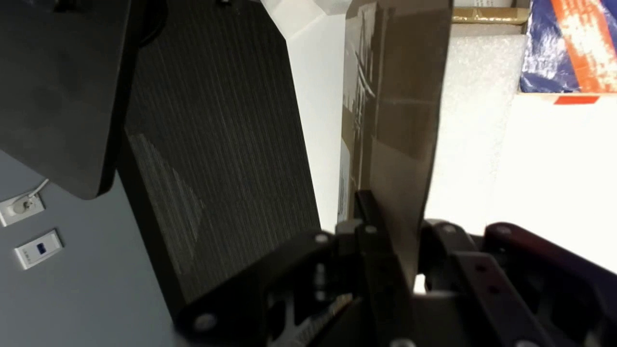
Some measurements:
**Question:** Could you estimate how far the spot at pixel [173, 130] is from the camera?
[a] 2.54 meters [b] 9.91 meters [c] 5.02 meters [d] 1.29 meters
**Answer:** d

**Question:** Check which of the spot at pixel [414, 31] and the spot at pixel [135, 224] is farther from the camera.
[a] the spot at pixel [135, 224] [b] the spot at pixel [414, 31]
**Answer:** a

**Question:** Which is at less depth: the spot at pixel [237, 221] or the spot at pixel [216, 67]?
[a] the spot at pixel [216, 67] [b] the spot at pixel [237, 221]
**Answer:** a

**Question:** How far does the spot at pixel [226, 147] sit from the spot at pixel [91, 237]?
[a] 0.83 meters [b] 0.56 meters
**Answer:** b

